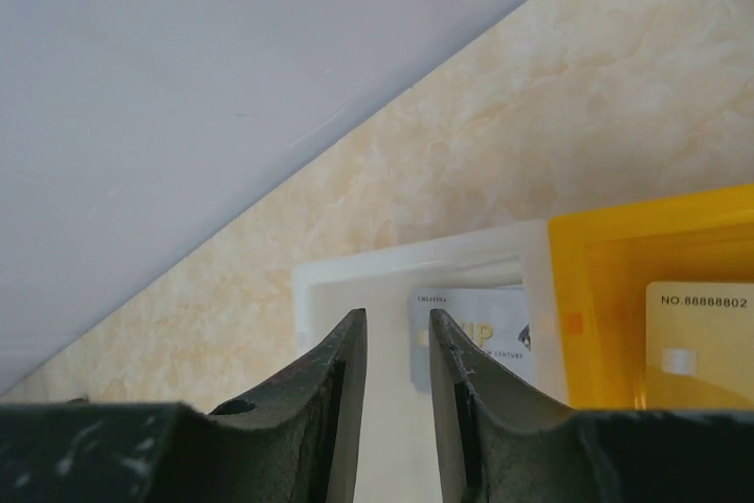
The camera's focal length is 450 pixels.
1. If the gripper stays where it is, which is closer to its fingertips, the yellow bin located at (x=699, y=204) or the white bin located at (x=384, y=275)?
the white bin
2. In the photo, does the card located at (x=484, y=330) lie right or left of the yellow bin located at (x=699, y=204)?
left
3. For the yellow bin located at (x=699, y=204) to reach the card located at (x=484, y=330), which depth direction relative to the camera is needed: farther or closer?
farther
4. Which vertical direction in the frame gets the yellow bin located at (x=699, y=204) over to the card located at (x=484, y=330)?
down
